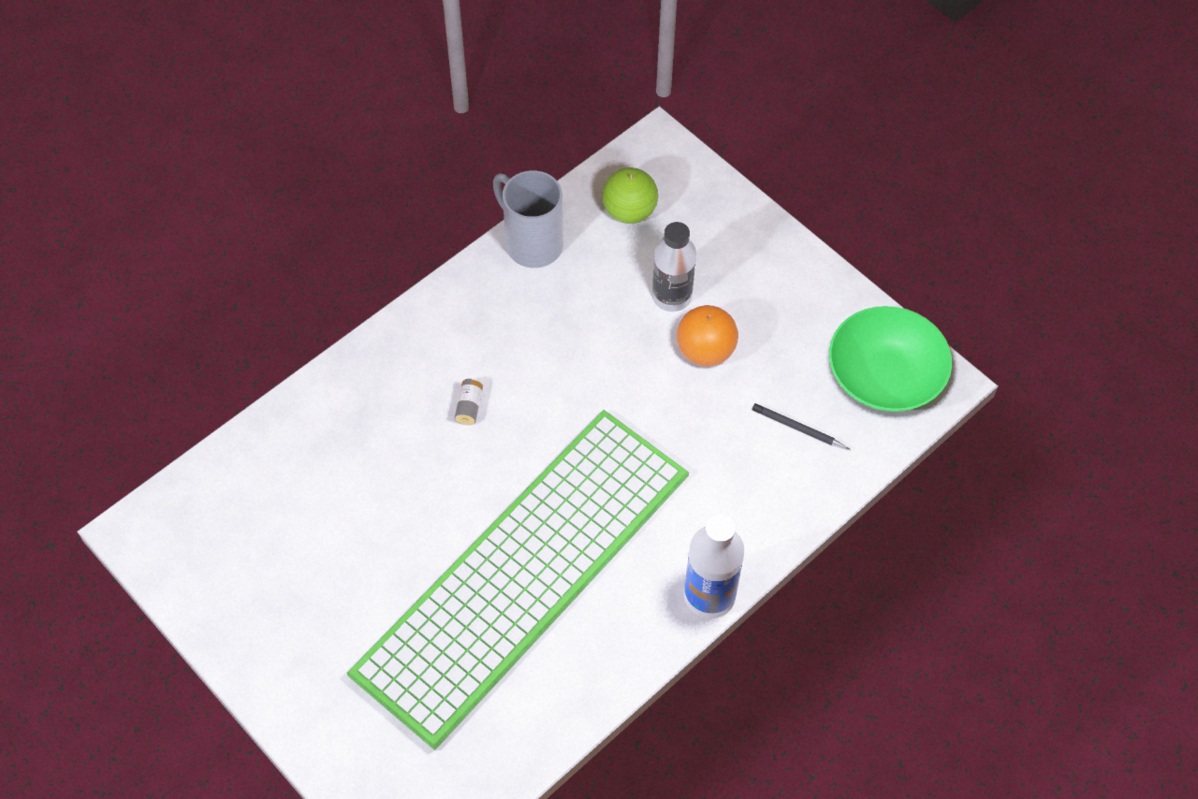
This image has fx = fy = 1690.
**In the actual world, the keyboard at x=517, y=578 is how far from the mug at x=536, y=232, in feet?**
It's about 1.4 ft.

**Estimate the distance from the camera to the keyboard at x=517, y=578. In feet, please.**
Maybe 6.2 ft.

**Estimate depth: the pen at x=797, y=426. In feet, please.**
Roughly 6.6 ft.

**What's the camera depth reading for the surface at x=601, y=499, in feet?**
I'd say 6.4 ft.

**The surface at x=434, y=684 is how far from the camera, in feet?**
The depth is 6.0 ft.

**Which is closest to the camera between the surface at x=699, y=554 and the mug at x=536, y=232?**
The surface at x=699, y=554 sits closer.

**Could you tell me how far apart the pen at x=797, y=426 and the surface at x=403, y=694 really are, in feet?**
Around 1.8 ft, point to point.

